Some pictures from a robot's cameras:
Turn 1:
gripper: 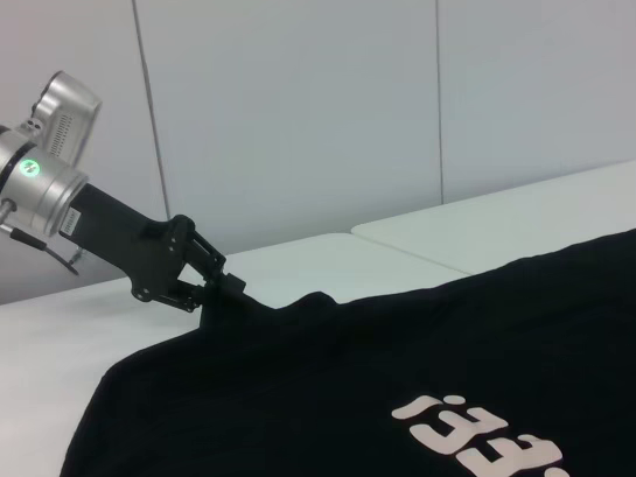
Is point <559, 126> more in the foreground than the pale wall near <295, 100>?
No.
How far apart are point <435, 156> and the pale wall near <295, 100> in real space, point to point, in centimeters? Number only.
22.6
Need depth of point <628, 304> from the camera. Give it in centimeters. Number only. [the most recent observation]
58.5
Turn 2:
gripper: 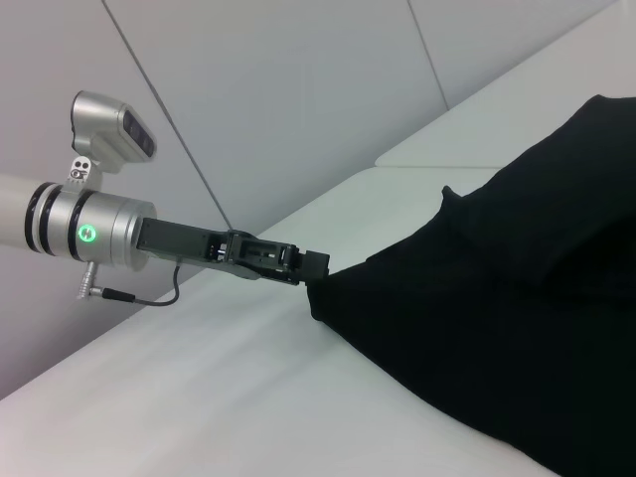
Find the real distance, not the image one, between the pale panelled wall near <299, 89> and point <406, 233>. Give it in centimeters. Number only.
35.3
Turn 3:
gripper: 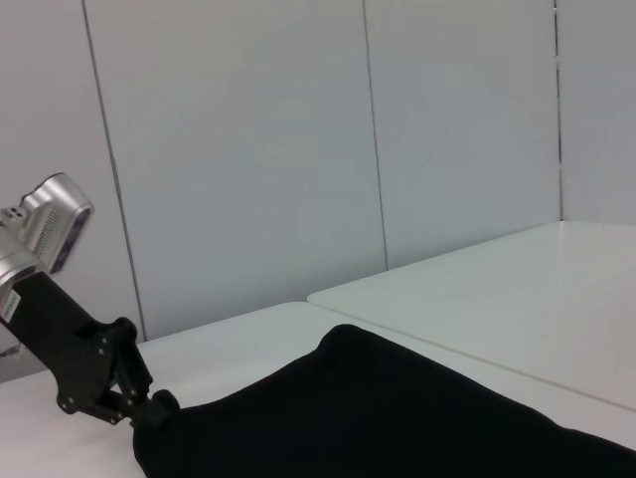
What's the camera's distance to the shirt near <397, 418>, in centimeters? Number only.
46.8
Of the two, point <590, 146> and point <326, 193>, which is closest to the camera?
point <326, 193>
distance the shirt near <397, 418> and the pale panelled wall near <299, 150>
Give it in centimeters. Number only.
49.4
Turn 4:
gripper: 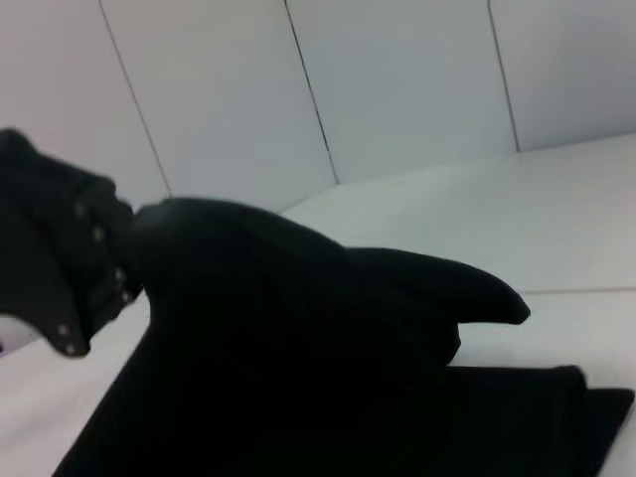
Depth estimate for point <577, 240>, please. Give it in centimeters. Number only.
56.3
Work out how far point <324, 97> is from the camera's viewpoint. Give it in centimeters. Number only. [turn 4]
121.8
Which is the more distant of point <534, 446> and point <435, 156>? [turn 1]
point <435, 156>
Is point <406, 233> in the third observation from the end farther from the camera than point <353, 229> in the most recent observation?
No.
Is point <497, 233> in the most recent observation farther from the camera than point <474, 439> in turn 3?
Yes.
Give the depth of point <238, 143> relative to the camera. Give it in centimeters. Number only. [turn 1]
87.9
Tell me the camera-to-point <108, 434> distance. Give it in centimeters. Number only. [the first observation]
44.6
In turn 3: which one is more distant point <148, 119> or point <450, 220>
point <450, 220>
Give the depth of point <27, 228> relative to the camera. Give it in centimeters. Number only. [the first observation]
57.5
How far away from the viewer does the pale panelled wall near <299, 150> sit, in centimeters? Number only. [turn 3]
87.1
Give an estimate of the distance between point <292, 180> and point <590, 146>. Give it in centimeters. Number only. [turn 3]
54.4
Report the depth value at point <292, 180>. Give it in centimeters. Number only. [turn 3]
87.4
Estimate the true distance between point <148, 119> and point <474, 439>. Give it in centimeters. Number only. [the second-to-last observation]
55.8
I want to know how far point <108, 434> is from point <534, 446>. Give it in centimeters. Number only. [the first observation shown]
25.8
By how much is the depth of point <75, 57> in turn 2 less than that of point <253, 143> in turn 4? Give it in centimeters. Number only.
39.6
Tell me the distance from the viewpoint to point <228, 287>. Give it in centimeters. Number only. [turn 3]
85.6
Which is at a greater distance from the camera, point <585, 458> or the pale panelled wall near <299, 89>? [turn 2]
pale panelled wall near <299, 89>
